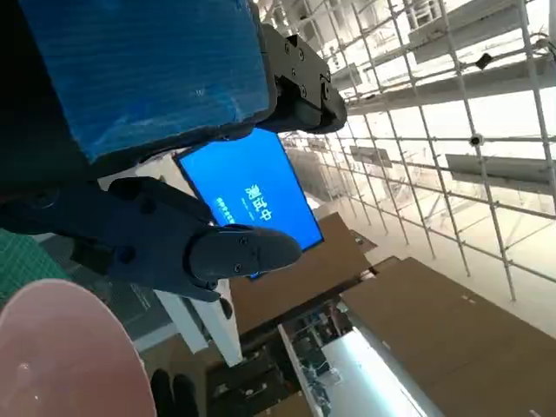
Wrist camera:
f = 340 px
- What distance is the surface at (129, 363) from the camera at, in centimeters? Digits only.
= 33.4
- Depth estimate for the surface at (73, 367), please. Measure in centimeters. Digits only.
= 32.6
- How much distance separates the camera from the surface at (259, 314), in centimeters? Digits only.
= 384.3
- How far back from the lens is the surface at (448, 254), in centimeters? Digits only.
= 391.8
